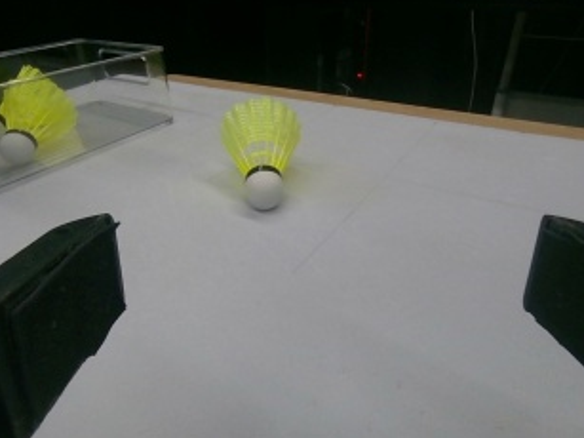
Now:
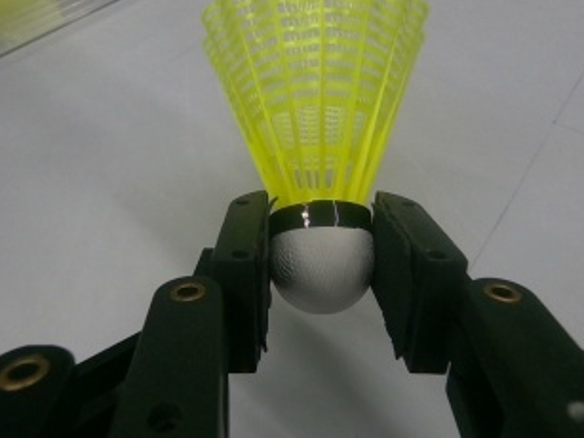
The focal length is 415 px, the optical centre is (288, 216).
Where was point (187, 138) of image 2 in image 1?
[169, 196]
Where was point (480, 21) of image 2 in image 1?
[349, 136]
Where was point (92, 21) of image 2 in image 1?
[108, 149]
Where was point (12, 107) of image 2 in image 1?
[59, 190]
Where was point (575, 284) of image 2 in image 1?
[385, 239]
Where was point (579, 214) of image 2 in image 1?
[392, 213]
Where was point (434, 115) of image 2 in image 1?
[317, 178]
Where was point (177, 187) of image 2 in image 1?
[163, 217]
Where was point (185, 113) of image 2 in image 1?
[168, 186]
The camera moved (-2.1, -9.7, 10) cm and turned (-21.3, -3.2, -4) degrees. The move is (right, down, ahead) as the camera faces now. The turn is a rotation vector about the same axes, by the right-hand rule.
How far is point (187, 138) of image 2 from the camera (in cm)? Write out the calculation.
Same point in image 1: (169, 196)
Lens distortion: small
With the camera's turn undone = (169, 196) rotated by (21.3, 3.2, 4) degrees = (191, 24)
Shift in y = 24 - 138 = -114 px
Pixels from centre = 24 - 216 = -192 px
Depth = (focal length · move down - pixels from centre · move ahead) / shift = (415 · (-9.7) - (-192) · 10) / (-114) = (-4025.5 - (-1920)) / (-114) = -2105.5 / (-114) = 18.5 cm
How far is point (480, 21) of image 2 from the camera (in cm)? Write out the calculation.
Same point in image 1: (349, 136)
Lens distortion: small
With the camera's turn undone = (349, 136) rotated by (21.3, 3.2, 4) degrees = (397, -41)
Shift in x = 397 - 480 = -83 px
Pixels from centre = 397 - 288 = 109 px
Depth = (focal length · move right - pixels from centre · move ahead) / shift = (415 · (-2.1) - 109 · 10) / (-83) = (-871.5 - 1090) / (-83) = -1961.5 / (-83) = 23.6 cm
